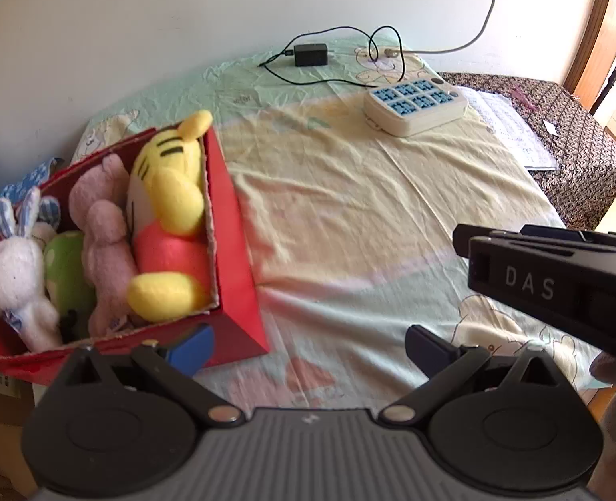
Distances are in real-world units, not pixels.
distance from the spot at pixel (212, 77) to the spot at pixel (286, 318)?
Roughly 20.8 in.
How much is the distance from the spot at pixel (438, 215) to the spot at pixel (227, 65)?
Close to 21.5 in.
Roughly how far is the spot at pixel (515, 147) from the spot at pixel (127, 282) in the actual scene?
Estimated: 29.3 in.
the depth at the spot at pixel (438, 215)?
Around 12.8 in.
